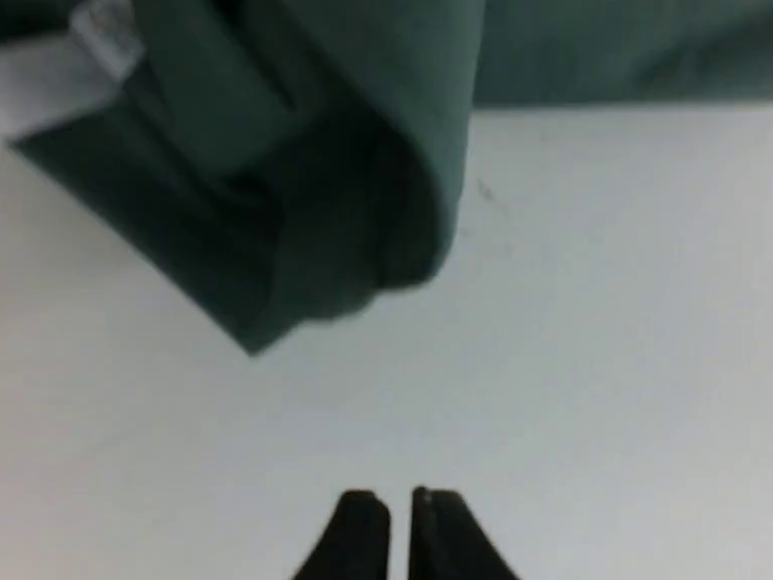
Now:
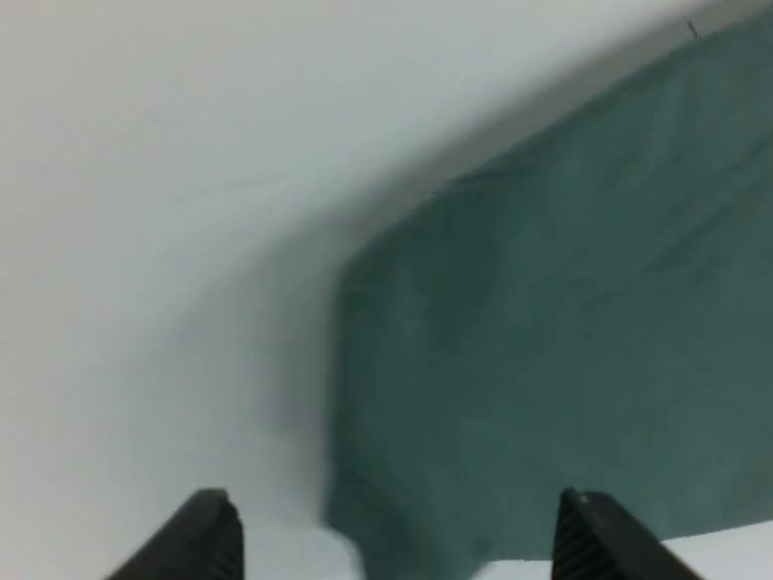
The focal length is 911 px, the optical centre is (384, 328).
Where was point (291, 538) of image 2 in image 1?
out of view
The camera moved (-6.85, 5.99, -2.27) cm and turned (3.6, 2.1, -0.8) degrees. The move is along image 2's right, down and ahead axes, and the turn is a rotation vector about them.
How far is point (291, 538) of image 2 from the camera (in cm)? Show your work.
Match in image 1: out of view, so can't triangulate
Depth by eye ≈ 27.6 cm
